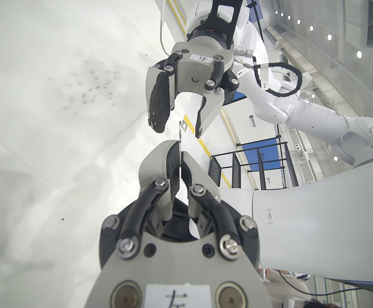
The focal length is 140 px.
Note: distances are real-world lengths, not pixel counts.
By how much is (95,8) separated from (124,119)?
219 millimetres

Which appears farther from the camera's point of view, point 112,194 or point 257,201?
point 257,201

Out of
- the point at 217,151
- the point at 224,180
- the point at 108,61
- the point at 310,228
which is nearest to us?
the point at 108,61

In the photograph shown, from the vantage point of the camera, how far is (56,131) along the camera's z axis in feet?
0.551

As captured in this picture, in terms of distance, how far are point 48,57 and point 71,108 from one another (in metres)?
0.070

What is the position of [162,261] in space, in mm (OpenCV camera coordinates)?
(-8, 45, 57)

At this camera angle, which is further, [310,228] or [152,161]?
[310,228]

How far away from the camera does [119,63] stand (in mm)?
270

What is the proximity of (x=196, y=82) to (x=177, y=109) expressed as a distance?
300mm

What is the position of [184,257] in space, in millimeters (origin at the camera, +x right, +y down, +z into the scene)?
(1, 44, 58)

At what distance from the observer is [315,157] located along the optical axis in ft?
13.000

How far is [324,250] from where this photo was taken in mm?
263

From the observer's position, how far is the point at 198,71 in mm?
152

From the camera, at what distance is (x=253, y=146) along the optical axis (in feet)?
14.235

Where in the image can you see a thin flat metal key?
(179, 133)

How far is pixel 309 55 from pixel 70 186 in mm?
7280

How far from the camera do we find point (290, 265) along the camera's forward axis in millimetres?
317

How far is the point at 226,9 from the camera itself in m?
0.154
